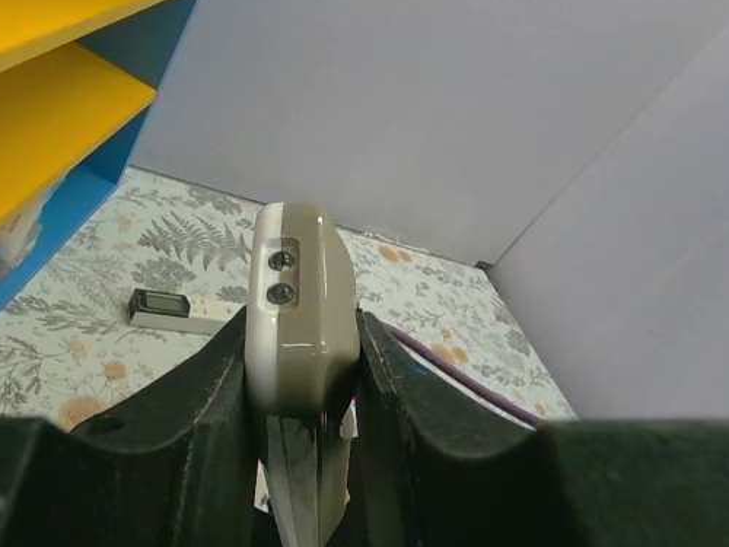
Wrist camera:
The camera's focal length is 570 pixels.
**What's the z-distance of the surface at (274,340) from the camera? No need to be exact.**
10cm

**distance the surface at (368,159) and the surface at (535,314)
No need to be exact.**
44cm

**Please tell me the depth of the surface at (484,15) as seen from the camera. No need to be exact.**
75cm

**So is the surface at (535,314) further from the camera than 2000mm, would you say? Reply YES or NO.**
NO

